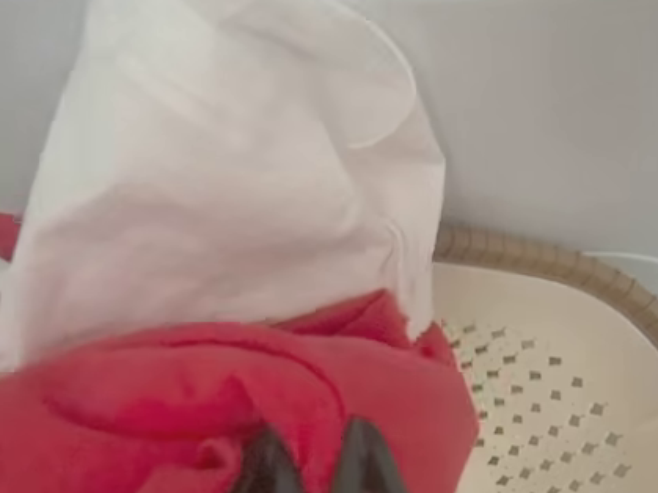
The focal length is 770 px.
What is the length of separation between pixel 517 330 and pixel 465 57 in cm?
11.7

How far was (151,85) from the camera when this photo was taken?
143 mm

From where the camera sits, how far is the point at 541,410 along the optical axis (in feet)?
0.904

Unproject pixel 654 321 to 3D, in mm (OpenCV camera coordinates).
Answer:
(100, 23, 235)

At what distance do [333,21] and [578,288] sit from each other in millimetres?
136

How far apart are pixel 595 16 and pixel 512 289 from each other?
0.111 meters

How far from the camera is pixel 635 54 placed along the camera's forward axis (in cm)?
19.1

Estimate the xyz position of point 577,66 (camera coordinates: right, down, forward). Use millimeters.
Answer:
(62, -45, 197)

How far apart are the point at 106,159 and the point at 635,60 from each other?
130mm

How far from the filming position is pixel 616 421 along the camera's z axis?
0.819 feet

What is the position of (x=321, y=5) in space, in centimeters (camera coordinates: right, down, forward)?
(-0.1, -4.8, 15.7)

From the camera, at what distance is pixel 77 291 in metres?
0.144

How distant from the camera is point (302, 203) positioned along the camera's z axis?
0.511 feet

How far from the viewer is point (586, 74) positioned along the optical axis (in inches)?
7.85

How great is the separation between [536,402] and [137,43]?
0.647 feet

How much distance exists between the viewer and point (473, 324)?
287 millimetres

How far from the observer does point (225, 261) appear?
15.3 cm
